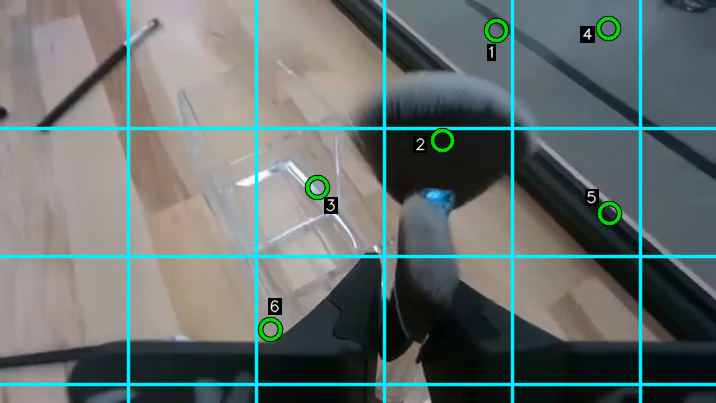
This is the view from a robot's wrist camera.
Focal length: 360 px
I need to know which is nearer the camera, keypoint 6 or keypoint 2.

Keypoint 2

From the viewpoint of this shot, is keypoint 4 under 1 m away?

No

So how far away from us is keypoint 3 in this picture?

0.245 m

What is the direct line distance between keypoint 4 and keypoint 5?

2.171 m

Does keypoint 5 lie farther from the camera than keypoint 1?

No

